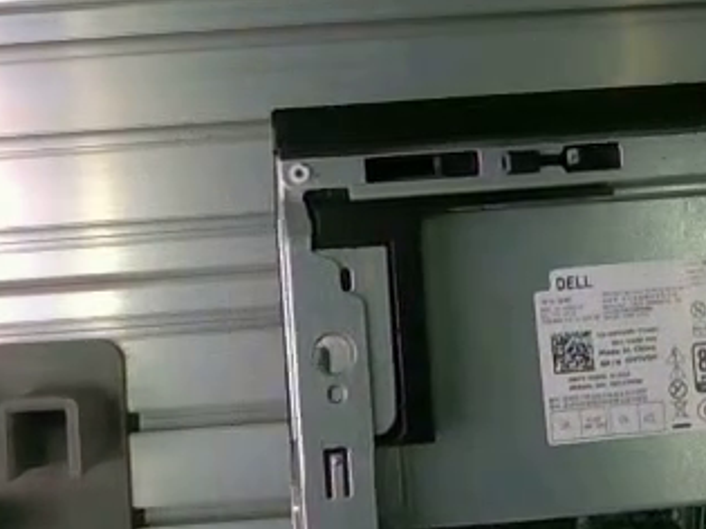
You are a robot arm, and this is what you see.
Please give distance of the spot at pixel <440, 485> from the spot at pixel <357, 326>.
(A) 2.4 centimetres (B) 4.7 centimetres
(B) 4.7 centimetres
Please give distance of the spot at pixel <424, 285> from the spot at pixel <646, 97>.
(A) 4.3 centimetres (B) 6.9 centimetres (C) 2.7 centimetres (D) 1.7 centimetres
(B) 6.9 centimetres
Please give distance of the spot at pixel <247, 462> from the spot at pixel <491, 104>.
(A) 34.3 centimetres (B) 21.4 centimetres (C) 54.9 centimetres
(B) 21.4 centimetres
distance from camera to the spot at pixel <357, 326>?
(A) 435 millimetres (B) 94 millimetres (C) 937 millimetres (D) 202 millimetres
(D) 202 millimetres
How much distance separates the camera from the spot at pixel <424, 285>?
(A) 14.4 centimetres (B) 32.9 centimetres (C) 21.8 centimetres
(C) 21.8 centimetres
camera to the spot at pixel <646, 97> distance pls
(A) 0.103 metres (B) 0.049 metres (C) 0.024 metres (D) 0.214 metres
(D) 0.214 metres
